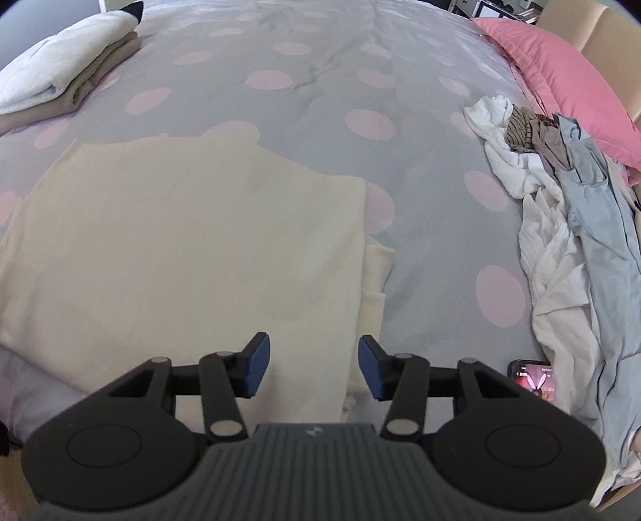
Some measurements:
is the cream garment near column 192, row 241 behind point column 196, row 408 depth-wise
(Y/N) Y
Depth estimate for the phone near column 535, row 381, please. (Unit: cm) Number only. 22.8
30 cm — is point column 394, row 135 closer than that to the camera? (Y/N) N
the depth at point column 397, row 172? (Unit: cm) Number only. 33.0
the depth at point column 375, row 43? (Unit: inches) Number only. 20.5
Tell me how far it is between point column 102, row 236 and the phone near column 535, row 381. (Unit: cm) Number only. 45.9
